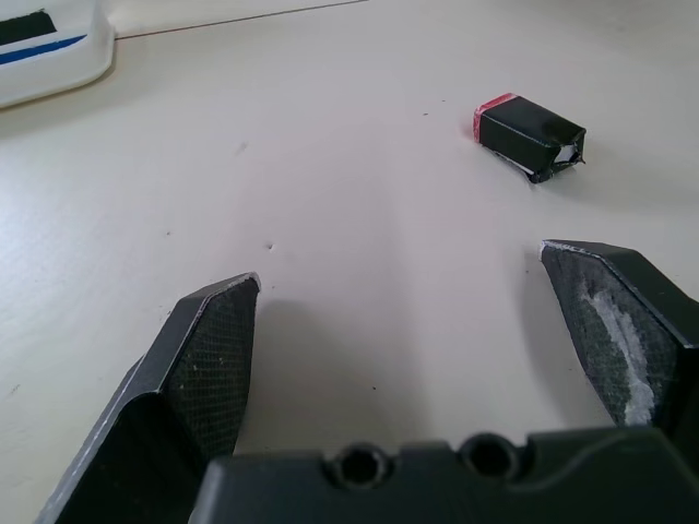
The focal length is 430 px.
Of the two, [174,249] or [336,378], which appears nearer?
[336,378]

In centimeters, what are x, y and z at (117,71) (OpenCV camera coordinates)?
(-10.6, -8.9, 20.0)

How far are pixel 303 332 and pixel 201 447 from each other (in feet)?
0.134

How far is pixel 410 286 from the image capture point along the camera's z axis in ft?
0.350

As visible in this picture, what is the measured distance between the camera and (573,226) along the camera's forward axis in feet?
0.386

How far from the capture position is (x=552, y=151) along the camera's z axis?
11.9 cm

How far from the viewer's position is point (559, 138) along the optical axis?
0.120 m

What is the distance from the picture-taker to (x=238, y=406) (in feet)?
0.273

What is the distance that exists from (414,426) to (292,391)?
0.089 feet

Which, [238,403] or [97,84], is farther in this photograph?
[97,84]

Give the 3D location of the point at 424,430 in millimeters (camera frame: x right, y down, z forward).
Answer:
(17, 34, 87)

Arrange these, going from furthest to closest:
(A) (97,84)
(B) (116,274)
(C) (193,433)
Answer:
(A) (97,84) → (B) (116,274) → (C) (193,433)

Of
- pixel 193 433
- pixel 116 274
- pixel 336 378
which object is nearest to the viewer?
pixel 193 433

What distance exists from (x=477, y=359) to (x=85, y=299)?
0.100 m

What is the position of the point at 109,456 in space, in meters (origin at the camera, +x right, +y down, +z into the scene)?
(-0.030, 0.025, 0.055)

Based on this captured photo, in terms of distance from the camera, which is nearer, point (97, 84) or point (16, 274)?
point (16, 274)

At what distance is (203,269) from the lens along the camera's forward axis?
0.118 m

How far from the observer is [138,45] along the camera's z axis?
8.45 inches

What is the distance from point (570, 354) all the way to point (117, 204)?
5.25 inches

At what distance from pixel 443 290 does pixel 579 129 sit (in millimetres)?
64

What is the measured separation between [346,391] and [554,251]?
0.055m

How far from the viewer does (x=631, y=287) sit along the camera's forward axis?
67mm

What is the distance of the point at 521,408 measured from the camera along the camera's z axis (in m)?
0.087
